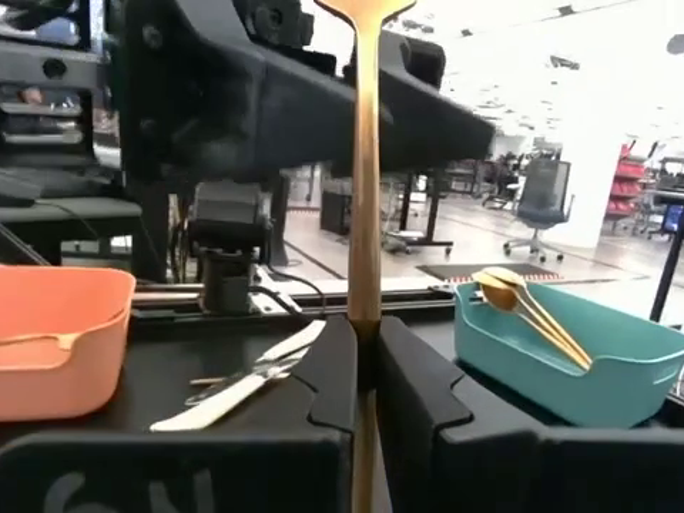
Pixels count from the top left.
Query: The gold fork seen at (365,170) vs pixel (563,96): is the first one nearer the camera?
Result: yes
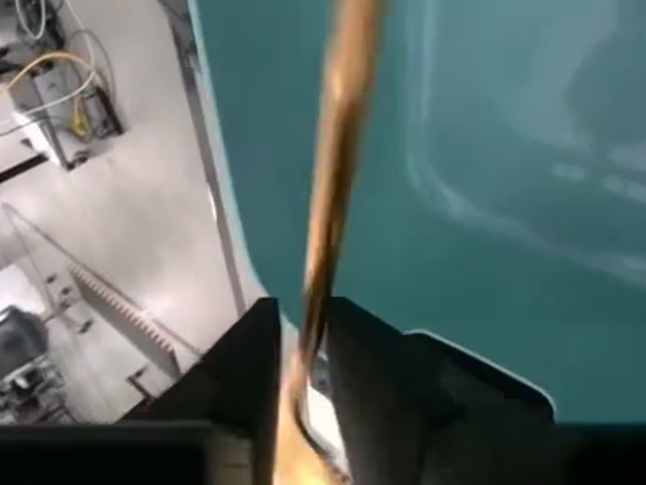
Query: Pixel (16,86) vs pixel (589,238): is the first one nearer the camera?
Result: no
